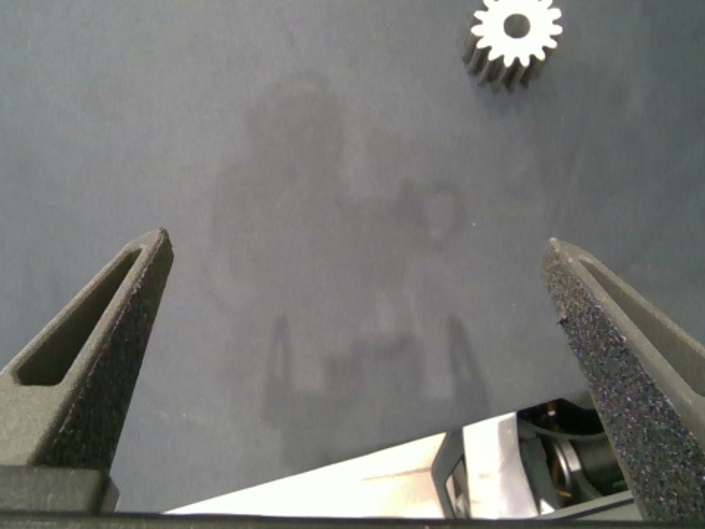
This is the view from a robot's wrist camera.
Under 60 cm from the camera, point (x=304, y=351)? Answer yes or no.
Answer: Yes
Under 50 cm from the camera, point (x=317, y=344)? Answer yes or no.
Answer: Yes
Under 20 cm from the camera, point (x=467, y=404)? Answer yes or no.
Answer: No
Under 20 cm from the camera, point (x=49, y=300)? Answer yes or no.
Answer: No
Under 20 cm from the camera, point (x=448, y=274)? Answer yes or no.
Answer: No
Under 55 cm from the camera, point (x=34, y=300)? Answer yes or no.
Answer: Yes
